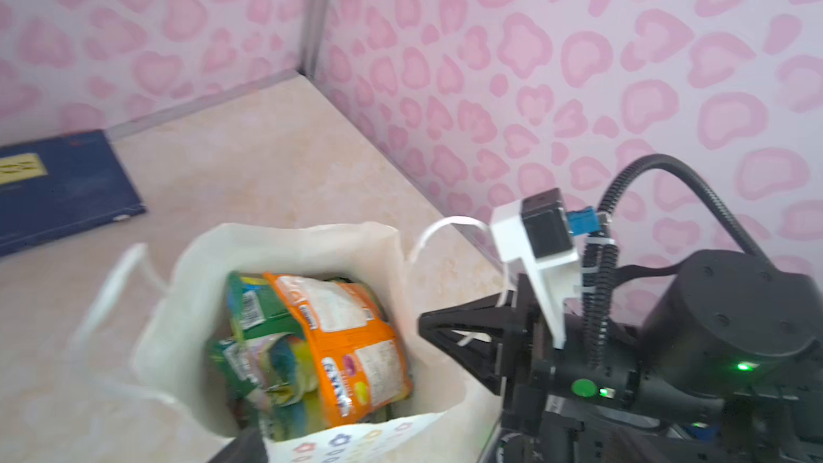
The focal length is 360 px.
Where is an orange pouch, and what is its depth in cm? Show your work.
Position in the image: (352, 342)
Edge pixels: (319, 280), (374, 409)
Size in pixels = sqrt((374 - 319)^2 + (409 - 280)^2) = 140 px
Real size: about 11.5 cm
Distance from the camera = focal length * real size / size in pixels = 360 * 11.5 / 140 = 29.6 cm
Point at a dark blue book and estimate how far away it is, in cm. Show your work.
Position in the image: (25, 195)
Edge pixels: (16, 145), (45, 242)
Size in pixels = sqrt((45 - 16)^2 + (242 - 145)^2) = 101 px
Real size: about 13.3 cm
Distance from the camera = focal length * real size / size in pixels = 360 * 13.3 / 101 = 47.4 cm
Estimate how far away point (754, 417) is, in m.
0.21
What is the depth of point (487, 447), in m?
0.55
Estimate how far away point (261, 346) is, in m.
0.32
